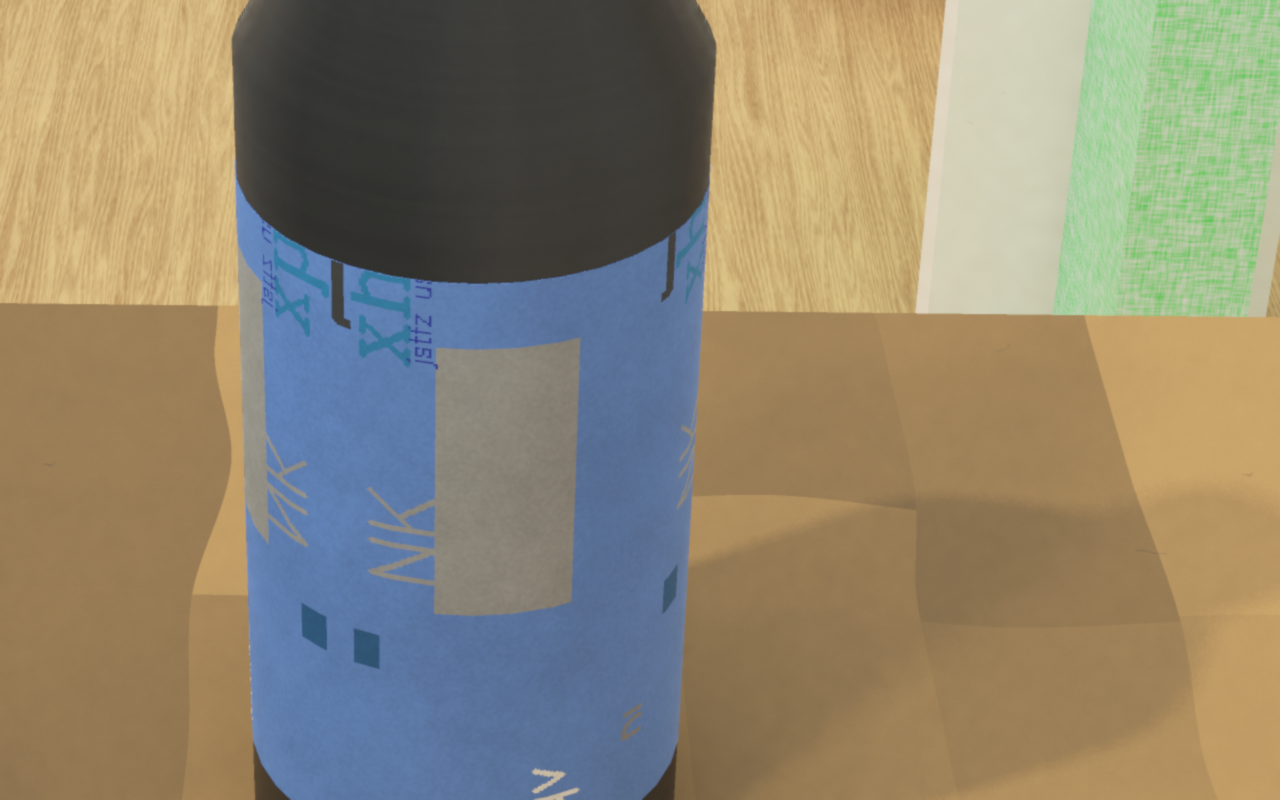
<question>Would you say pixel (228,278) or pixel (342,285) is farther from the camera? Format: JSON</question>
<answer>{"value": "pixel (228,278)"}</answer>
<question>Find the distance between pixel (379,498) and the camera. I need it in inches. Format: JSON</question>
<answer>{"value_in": 18.8}</answer>
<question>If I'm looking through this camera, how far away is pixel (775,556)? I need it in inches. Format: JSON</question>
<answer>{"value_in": 23.9}</answer>
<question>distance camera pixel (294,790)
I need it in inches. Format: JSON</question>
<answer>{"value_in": 20.5}</answer>
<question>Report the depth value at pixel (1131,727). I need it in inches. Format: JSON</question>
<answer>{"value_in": 22.4}</answer>
